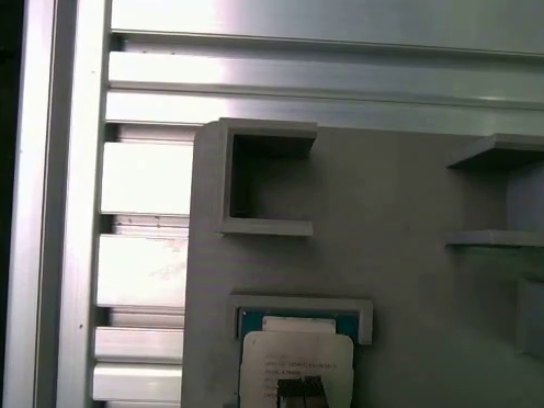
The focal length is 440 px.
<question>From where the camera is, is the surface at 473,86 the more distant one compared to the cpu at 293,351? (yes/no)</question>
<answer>Yes.</answer>
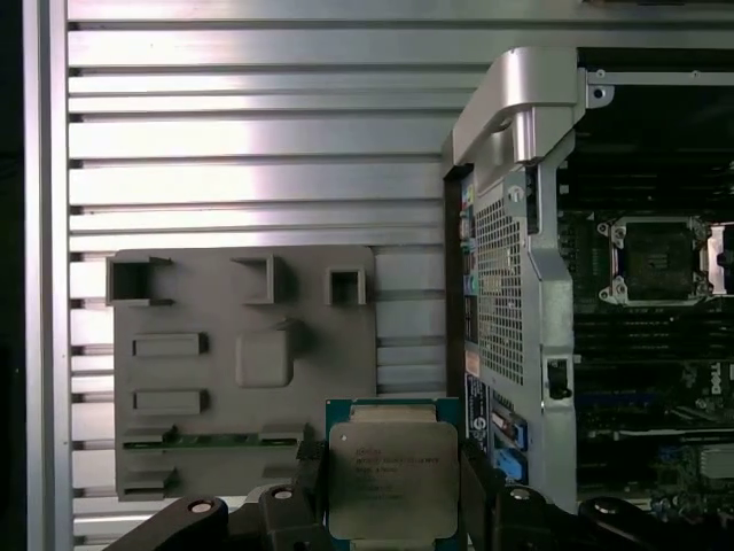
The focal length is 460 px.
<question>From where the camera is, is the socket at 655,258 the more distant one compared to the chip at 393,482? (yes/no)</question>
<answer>Yes.</answer>
